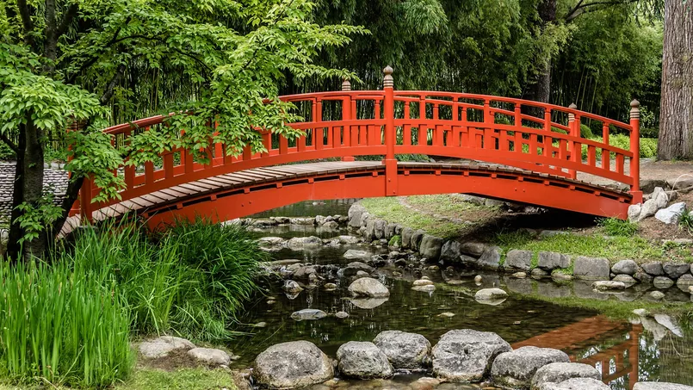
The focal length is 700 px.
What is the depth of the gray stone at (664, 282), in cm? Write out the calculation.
Endpoints: (652, 282), (674, 282)
Physical size ≈ 25.9 cm
Apparent size = 674 - 652 = 22 px
Distance = focal length * physical size / apparent size = 700 * 25.9 / 22 = 824.1 cm
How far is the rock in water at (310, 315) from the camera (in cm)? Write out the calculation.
Endpoints: (290, 316), (327, 313)
Physical size ≈ 37.2 cm
Apparent size = sqrt((327 - 290)^2 + (316 - 313)^2) = 37 px
Distance = focal length * physical size / apparent size = 700 * 37.2 / 37 = 703.8 cm
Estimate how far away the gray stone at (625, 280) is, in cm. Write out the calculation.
Endpoints: (615, 275), (635, 284)
Physical size ≈ 25.5 cm
Apparent size = sqrt((635 - 615)^2 + (284 - 275)^2) = 22 px
Distance = focal length * physical size / apparent size = 700 * 25.5 / 22 = 811.4 cm
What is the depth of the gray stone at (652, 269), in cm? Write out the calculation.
Endpoints: (642, 269), (662, 268)
Physical size ≈ 24.6 cm
Apparent size = sqrt((662 - 642)^2 + (269 - 268)^2) = 20 px
Distance = focal length * physical size / apparent size = 700 * 24.6 / 20 = 861.0 cm
